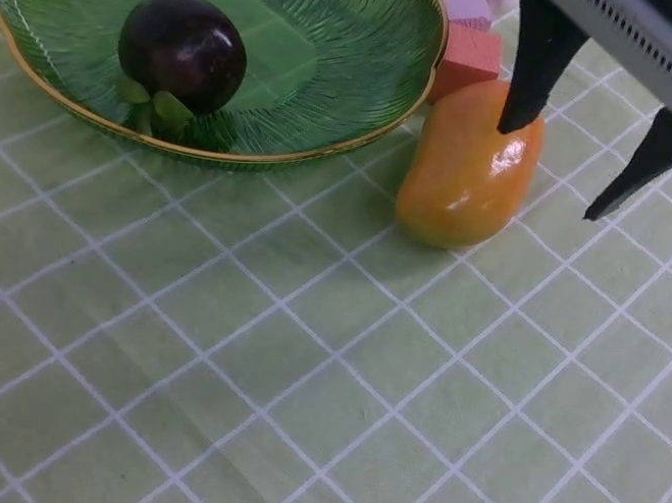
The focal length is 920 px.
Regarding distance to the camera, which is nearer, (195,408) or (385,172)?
(195,408)

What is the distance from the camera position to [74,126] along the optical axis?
51.8cm

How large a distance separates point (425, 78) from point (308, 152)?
96mm

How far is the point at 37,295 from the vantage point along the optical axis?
1.470 feet

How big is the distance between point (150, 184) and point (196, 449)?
160 millimetres

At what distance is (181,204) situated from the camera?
50.2 cm

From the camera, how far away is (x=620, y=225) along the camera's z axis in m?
0.562

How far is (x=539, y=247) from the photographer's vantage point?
0.540 m

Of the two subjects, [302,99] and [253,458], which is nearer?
[253,458]

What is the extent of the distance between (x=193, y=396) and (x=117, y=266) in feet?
0.273

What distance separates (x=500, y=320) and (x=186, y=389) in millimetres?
176

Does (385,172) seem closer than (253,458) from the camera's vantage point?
No

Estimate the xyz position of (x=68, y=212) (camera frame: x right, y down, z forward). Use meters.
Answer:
(-0.135, -0.020, 0.484)

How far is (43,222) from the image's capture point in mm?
477

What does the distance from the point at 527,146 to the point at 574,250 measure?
83 millimetres

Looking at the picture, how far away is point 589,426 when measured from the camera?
18.34 inches

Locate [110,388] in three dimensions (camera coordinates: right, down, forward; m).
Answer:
(-0.102, 0.062, 0.424)

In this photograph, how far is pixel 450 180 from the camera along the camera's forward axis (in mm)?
478

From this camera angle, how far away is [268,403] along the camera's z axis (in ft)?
1.431

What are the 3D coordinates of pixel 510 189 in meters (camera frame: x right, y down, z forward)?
(0.092, -0.033, 0.485)

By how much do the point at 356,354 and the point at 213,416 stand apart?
81 mm
